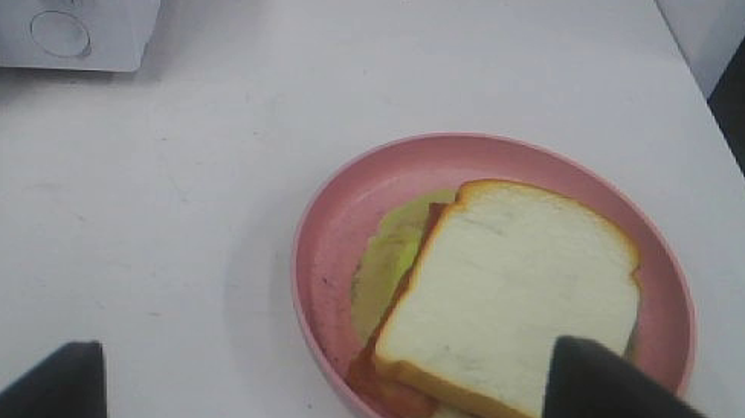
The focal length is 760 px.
- left shift needed to align gripper with the round button located at x=60, y=34?
= yes
- Measure the sideways offset of the pink plate located at x=403, y=171 from the jaws. (Unit: inches) Just the number. Count right as positive.
= 2.1
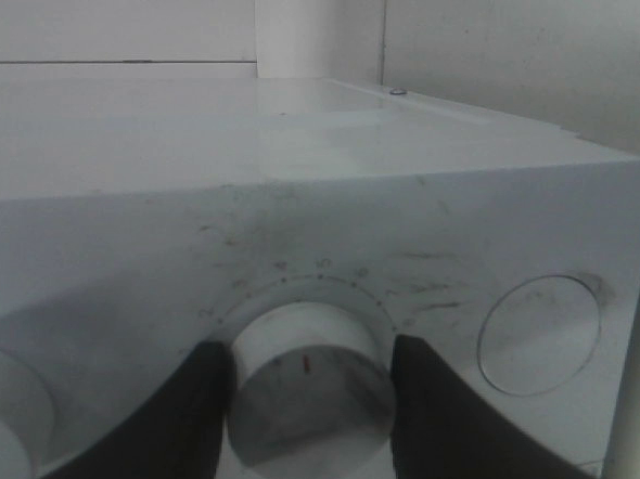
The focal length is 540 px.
- left shift needed to align gripper with the round button located at x=539, y=335?
= no
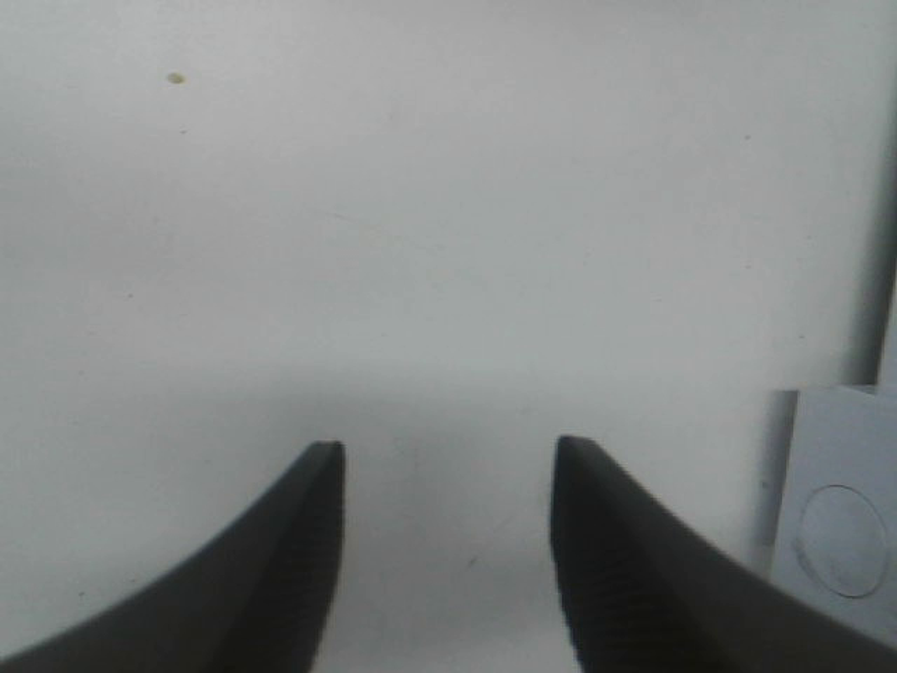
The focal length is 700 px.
- left shift needed to align gripper with the round button located at x=843, y=536?
= no
